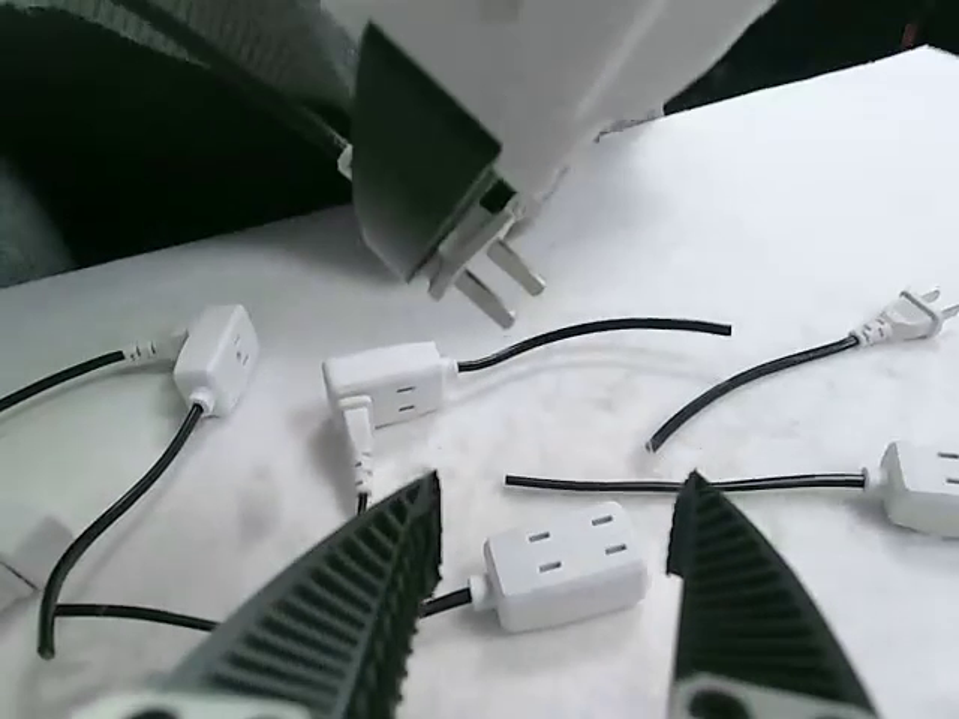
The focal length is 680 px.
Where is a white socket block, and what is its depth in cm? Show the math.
Position in the image: (565, 562)
Endpoints: (471, 596), (638, 549)
Size in pixels = sqrt((638 - 471)^2 + (596 - 549)^2) = 173 px
Actual size ≈ 5.2 cm
Depth = focal length * actual size / size in pixels = 680 * 5.2 / 173 = 20.4 cm
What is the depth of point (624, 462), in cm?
24.0
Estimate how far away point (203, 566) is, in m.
0.23
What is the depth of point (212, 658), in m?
0.08
